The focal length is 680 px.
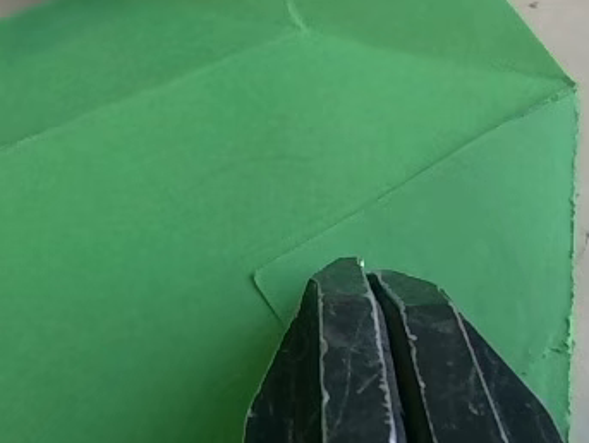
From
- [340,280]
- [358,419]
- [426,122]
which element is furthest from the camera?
[426,122]

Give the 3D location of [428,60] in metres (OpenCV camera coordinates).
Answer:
(0.026, -0.031, 0.128)

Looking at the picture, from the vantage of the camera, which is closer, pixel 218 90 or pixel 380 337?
pixel 380 337

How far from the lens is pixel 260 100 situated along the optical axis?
12.5 centimetres

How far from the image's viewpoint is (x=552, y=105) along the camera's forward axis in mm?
123

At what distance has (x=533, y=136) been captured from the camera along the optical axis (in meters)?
0.119

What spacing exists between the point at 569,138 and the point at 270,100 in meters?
0.055

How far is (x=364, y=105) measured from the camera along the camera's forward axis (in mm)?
124

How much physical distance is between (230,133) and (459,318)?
61mm

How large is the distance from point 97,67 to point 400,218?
0.218ft

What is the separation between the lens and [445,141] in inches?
4.66

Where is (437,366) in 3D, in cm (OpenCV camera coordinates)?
(1.4, 1.5, 6.8)

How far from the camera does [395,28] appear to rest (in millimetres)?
133

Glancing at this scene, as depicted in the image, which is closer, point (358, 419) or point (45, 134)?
point (358, 419)

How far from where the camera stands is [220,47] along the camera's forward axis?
132mm

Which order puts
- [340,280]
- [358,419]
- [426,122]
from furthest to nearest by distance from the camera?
[426,122]
[340,280]
[358,419]

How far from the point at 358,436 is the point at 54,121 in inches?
3.52

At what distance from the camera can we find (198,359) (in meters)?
0.100

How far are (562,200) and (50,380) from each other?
8.7 centimetres

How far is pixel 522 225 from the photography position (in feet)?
0.360

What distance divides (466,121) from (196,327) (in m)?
0.060

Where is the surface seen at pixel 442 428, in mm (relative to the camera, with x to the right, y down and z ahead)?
(13, 19, 61)

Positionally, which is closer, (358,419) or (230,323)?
(358,419)
